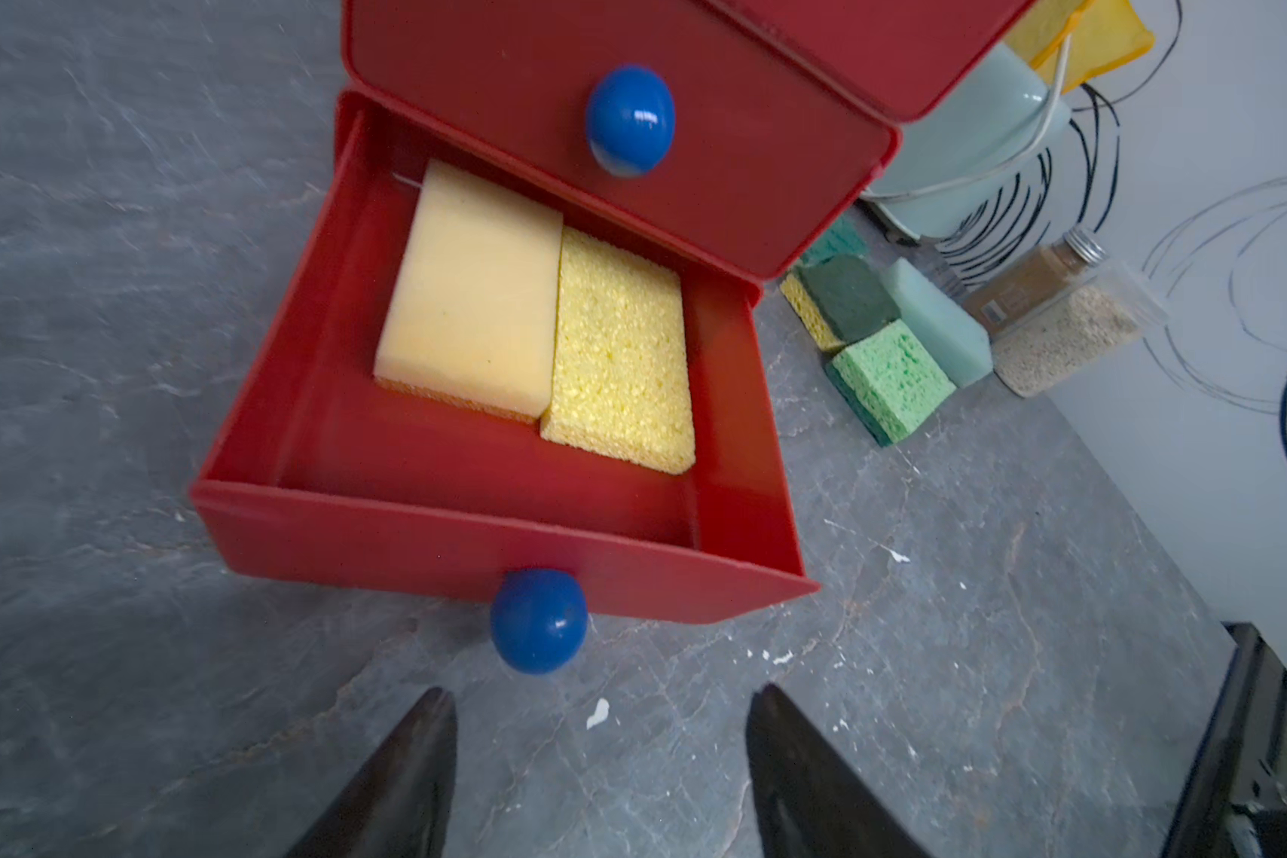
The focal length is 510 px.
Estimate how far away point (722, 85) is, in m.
0.173
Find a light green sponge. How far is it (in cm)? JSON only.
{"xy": [883, 373], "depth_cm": 37.0}
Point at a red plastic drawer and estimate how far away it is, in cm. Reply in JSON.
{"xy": [405, 511], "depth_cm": 12.3}
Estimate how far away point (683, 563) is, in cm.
15.6
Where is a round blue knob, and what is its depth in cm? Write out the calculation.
Location: (631, 106)
Edge pixels: (586, 121), (674, 121)
Span in the image = 674 - 586 = 88 px
Physical span ≈ 2.9 cm
Depth = focal length * physical span / span in the image = 510 * 2.9 / 88 = 16.8 cm
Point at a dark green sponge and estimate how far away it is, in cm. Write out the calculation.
Location: (857, 307)
Edge pixels: (827, 260), (873, 333)
Span in the image = sqrt((873 - 827)^2 + (333 - 260)^2) = 86 px
Physical span ≈ 6.8 cm
Depth = focal length * physical span / span in the image = 510 * 6.8 / 86 = 40.3 cm
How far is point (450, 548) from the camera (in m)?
0.143
